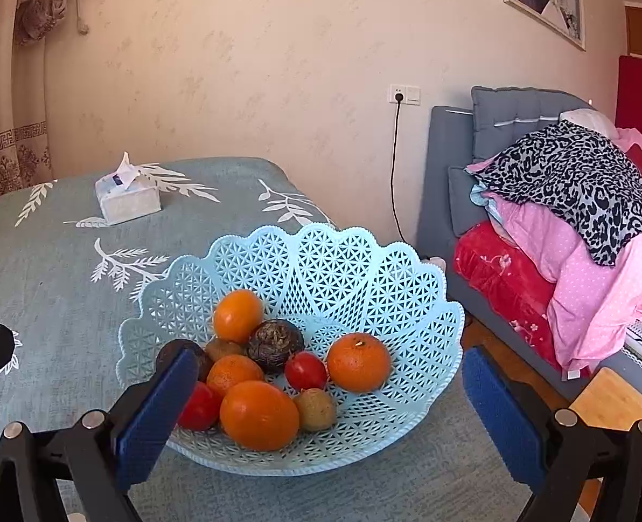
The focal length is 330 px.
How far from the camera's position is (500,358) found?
3.788 ft

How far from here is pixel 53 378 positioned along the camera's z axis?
0.184 m

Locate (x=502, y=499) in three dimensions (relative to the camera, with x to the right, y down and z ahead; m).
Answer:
(0.093, 0.124, 0.119)

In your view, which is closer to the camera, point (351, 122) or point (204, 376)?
point (204, 376)

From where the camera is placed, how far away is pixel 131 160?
1.076 meters

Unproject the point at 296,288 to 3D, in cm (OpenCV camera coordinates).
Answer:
(-2.1, 2.4, 28.2)

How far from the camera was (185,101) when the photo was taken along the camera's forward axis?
41.77 inches

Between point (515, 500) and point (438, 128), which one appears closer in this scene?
point (515, 500)

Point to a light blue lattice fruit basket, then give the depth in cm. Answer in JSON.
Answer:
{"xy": [363, 275], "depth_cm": 26.8}

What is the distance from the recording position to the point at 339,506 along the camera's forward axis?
0.127 meters

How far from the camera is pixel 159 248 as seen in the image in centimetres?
36.6

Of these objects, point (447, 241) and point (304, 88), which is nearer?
point (304, 88)

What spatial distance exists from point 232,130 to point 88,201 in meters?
0.807

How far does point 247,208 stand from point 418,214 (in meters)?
1.366

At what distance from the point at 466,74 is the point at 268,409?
1.789 meters

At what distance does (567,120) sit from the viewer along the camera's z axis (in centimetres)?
122.7

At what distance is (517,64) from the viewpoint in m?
1.454

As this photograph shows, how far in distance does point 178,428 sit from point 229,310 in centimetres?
10.0
